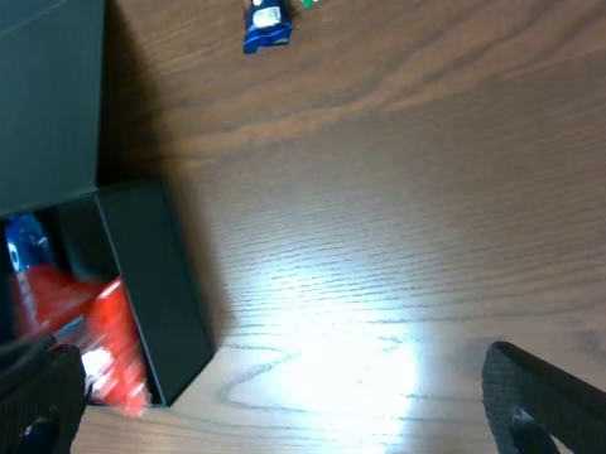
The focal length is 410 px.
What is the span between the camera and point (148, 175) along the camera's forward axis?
36.2cm

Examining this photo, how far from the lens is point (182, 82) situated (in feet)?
1.083

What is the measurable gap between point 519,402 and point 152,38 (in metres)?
0.352

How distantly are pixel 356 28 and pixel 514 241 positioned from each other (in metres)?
0.184

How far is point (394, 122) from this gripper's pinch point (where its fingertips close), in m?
0.237

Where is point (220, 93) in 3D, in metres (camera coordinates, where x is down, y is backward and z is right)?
(-0.107, -0.324, -0.066)

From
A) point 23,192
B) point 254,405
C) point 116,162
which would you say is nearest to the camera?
point 23,192

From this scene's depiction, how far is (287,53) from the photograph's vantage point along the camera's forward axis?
0.301 metres

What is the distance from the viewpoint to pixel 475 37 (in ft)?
0.874

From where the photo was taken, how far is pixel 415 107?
0.941ft

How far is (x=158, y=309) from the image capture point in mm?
325

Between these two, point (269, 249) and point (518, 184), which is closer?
point (518, 184)

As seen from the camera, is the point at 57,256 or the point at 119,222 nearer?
the point at 119,222

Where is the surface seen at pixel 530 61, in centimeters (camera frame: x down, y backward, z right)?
(-10.4, -26.2, 14.2)

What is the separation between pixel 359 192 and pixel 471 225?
0.270 feet

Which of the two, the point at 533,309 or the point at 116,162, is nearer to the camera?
the point at 533,309

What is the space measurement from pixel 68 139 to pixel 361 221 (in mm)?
234

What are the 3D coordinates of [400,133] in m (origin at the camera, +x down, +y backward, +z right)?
(-0.067, -0.294, 0.069)

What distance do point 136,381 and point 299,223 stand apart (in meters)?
0.186

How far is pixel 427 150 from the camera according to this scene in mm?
292

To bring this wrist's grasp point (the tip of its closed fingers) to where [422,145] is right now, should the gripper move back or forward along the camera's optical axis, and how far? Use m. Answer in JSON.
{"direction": "forward", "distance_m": 0.197}

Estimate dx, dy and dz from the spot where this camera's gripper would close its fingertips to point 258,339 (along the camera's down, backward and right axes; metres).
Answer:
(0.069, -0.279, -0.035)

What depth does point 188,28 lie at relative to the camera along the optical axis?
317 millimetres

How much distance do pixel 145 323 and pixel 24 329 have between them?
0.571ft

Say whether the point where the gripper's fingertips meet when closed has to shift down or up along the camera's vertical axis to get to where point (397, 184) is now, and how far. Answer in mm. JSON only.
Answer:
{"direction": "up", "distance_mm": 65}

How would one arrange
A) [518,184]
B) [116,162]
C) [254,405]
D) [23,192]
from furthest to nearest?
1. [254,405]
2. [116,162]
3. [23,192]
4. [518,184]

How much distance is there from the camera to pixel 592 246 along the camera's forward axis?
27.9cm
